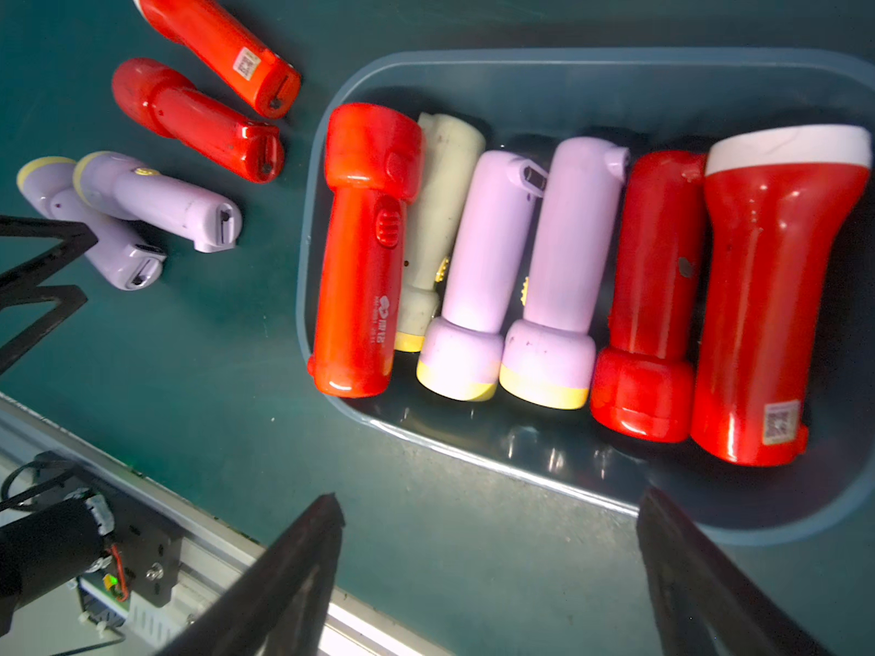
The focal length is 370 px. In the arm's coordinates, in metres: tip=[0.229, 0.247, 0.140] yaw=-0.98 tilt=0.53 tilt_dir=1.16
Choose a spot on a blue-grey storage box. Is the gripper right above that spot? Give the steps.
Blue-grey storage box: at (654, 99)
Where the gripper would land: (535, 417)
Offset right in the image ≈ 0.051 m
Offset up in the image ≈ 0.135 m
Image right, in the arm's axes = (cos(yaw), sin(yaw)) = (cos(-0.98), sin(-0.98)) = (0.557, -0.830)
Image up, in the arm's axes = (-sin(yaw), cos(yaw)) = (0.830, 0.557)
Move = offset right × image right + offset up × image up = 0.051 × (0.557, -0.830) + 0.135 × (0.830, 0.557) = (0.140, 0.033) m
Goal = tip + move = (0.229, 0.247) + (0.140, 0.033) = (0.369, 0.280) m
Length of the move = √(0.140² + 0.033²) = 0.144 m
Lined up (within 0.02 m)? 0.144 ≥ 0.02, so no
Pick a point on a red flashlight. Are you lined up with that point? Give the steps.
Red flashlight: at (374, 144)
Where the gripper would land: (535, 417)
Offset right in the image ≈ -0.065 m
Offset up in the image ≈ 0.118 m
Image right, in the arm's axes = (cos(yaw), sin(yaw)) = (cos(-0.98), sin(-0.98)) = (0.557, -0.830)
Image up, in the arm's axes = (-sin(yaw), cos(yaw)) = (0.830, 0.557)
Move = offset right × image right + offset up × image up = -0.065 × (0.557, -0.830) + 0.118 × (0.830, 0.557) = (0.062, 0.120) m
Goal = tip + move = (0.229, 0.247) + (0.062, 0.120) = (0.291, 0.367) m
Length of the move = √(0.062² + 0.120²) = 0.135 m
Lined up (within 0.02 m)? 0.135 ≥ 0.02, so no
